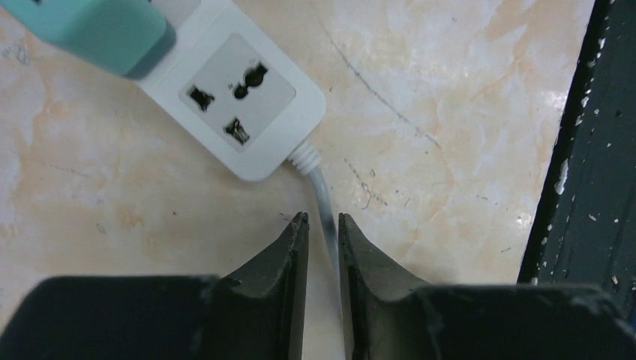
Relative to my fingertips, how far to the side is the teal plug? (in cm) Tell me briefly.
Best guess: 5.9cm left.
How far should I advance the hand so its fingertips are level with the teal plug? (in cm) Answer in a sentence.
The teal plug is 0.9cm ahead.
